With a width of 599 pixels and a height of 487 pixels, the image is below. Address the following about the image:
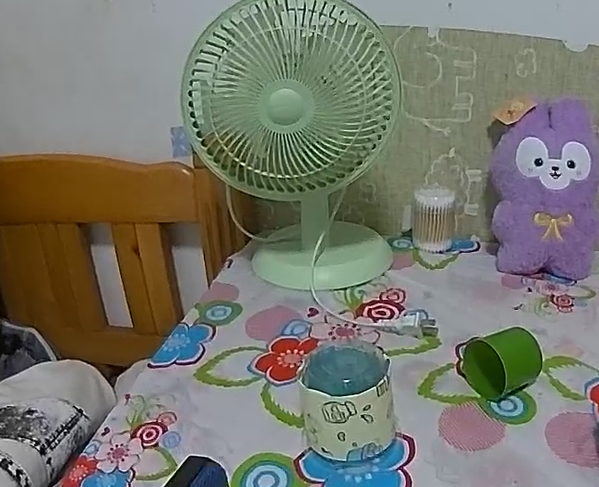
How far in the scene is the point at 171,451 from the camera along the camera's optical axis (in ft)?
1.285

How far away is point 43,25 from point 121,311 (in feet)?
1.617

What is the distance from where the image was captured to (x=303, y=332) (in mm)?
533

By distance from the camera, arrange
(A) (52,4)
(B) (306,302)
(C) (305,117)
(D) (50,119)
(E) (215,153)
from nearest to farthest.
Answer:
(C) (305,117)
(E) (215,153)
(B) (306,302)
(A) (52,4)
(D) (50,119)

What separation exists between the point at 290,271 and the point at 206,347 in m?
0.151

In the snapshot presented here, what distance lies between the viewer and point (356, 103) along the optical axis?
504 millimetres

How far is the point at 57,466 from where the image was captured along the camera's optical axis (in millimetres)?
536

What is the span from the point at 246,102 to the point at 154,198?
0.320 m

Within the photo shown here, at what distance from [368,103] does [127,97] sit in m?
0.429

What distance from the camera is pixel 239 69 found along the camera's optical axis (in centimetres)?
50.4

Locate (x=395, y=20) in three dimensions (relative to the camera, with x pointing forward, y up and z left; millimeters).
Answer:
(647, 283, -107)

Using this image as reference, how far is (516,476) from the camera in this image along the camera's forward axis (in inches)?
13.04

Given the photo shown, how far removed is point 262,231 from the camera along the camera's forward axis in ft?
2.577

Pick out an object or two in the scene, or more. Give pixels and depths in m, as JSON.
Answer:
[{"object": "small green cup", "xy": [499, 363], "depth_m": 0.422}]

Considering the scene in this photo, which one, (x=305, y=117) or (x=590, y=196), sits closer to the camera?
(x=305, y=117)

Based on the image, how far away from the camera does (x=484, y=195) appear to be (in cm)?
69.7

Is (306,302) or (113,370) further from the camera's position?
(113,370)

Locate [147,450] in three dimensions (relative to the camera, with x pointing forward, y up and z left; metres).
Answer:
(0.396, -0.153, 0.126)
